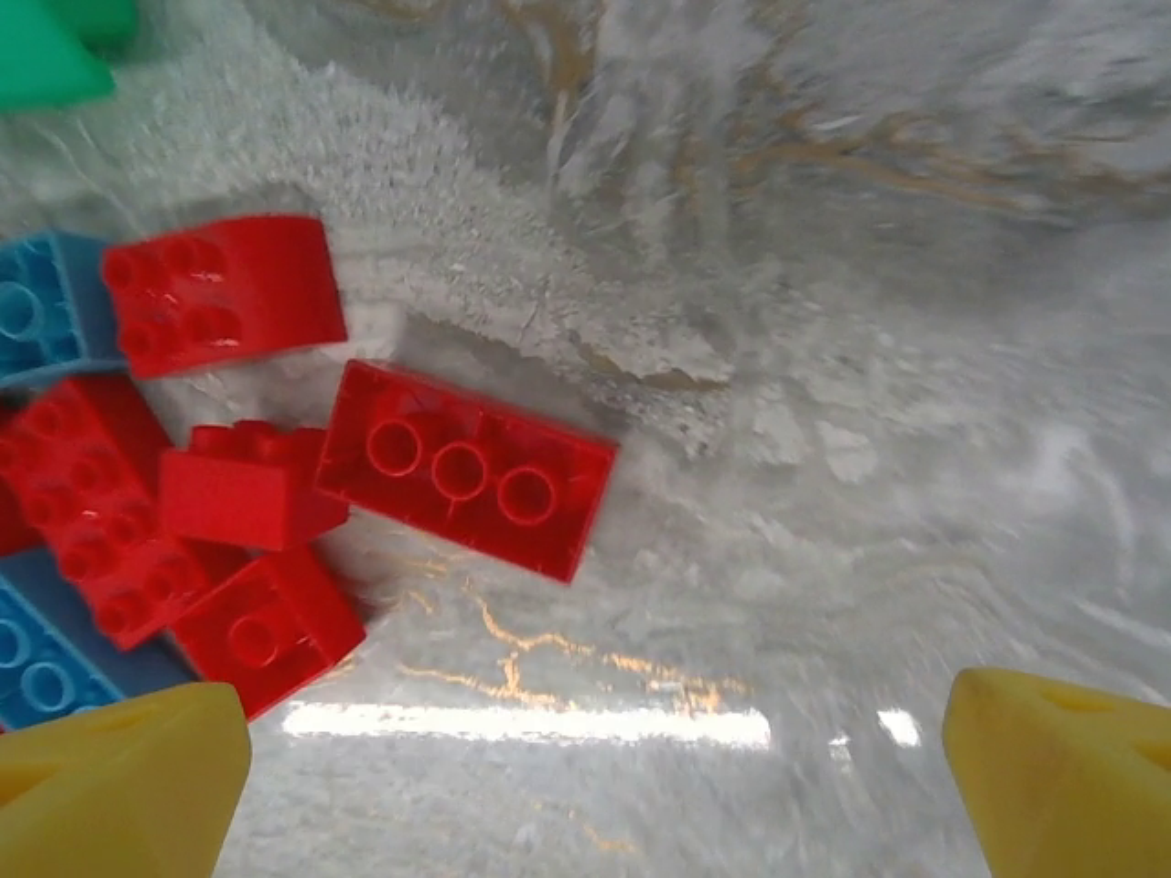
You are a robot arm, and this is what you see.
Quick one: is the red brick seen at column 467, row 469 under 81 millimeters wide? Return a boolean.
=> True
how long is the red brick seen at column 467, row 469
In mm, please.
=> Approximately 63 millimeters.
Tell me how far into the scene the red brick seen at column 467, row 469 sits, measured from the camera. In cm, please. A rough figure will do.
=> Roughly 16 centimeters.
